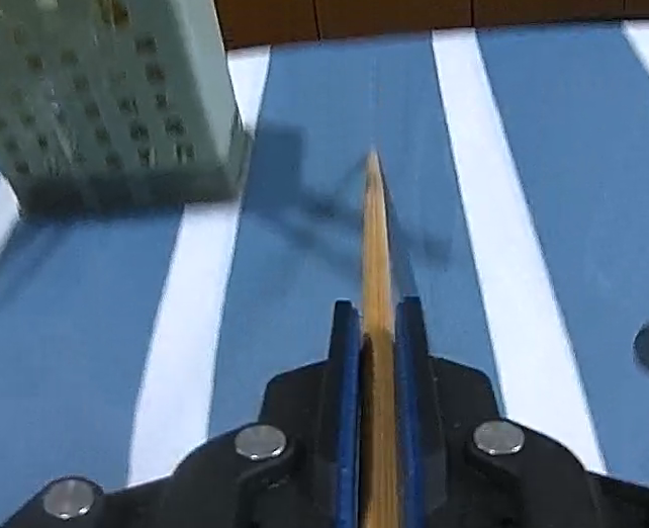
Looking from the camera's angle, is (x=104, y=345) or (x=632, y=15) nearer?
(x=104, y=345)

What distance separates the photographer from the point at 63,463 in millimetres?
215

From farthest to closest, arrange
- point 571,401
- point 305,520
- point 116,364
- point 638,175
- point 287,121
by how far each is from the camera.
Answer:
1. point 287,121
2. point 638,175
3. point 116,364
4. point 571,401
5. point 305,520

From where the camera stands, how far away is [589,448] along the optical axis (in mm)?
191

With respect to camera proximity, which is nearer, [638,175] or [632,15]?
[638,175]

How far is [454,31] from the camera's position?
1.46m

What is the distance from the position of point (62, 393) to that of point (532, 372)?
18.4 cm

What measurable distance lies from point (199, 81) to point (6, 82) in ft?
0.30

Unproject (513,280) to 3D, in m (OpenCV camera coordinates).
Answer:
(0.076, 0.008, 0.245)

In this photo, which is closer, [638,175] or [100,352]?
[100,352]

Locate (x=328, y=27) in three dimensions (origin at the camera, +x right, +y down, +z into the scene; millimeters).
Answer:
(4, -573, 1440)

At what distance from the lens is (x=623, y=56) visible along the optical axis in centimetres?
34.3

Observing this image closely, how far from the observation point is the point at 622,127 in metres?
0.30

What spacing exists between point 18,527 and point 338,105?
0.30 metres

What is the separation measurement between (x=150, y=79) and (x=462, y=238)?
0.15m

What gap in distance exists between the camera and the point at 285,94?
0.36 m

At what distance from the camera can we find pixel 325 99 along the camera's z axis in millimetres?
346

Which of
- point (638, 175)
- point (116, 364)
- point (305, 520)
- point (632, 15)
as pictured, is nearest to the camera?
point (305, 520)

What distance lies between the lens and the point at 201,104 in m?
0.26

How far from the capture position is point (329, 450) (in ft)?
0.28

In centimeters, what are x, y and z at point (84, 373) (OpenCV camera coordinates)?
(-10.0, 4.8, 24.3)

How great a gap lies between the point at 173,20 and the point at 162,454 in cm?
16.4

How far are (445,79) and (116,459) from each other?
26.7 cm
